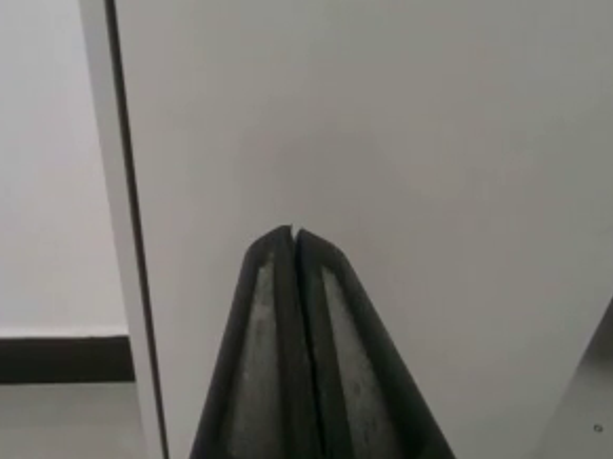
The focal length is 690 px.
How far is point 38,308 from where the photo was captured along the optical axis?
0.612 meters

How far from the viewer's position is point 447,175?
27.0cm

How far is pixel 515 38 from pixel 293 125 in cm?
7.7

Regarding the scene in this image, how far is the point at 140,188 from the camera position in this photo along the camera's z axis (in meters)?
0.250

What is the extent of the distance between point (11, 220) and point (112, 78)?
0.378 meters

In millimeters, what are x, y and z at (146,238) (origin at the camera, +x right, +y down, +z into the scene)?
(-62, 4, 264)

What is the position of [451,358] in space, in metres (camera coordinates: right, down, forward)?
(0.068, 0.063, 0.338)

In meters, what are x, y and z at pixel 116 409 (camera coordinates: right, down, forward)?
(-0.185, 0.174, 0.647)

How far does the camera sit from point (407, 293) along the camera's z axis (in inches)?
12.03

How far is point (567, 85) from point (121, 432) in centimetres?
51.8

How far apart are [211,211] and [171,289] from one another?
0.043 m

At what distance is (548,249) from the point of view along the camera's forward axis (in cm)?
30.3

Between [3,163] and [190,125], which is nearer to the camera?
[190,125]

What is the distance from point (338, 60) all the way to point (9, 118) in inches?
13.71

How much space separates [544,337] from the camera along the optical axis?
13.34 inches

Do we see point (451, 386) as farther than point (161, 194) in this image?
Yes

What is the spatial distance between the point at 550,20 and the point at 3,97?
0.387m

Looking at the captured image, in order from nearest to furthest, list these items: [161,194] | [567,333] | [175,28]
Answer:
[175,28], [161,194], [567,333]

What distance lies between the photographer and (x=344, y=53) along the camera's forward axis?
23.2cm

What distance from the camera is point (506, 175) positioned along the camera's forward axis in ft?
0.898

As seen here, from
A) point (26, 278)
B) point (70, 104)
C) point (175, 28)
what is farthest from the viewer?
point (26, 278)

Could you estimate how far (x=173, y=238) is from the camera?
266 millimetres

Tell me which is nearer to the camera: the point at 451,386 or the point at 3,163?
the point at 451,386
